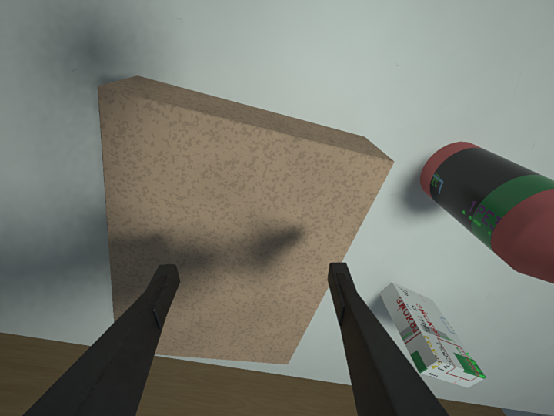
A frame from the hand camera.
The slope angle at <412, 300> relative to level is 90°.
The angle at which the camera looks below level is 58°.
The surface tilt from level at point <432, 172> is 89°.
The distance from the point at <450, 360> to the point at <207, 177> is 26.2 centimetres.
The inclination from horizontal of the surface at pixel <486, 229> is 90°.
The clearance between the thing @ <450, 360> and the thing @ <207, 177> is 9.7 centimetres.
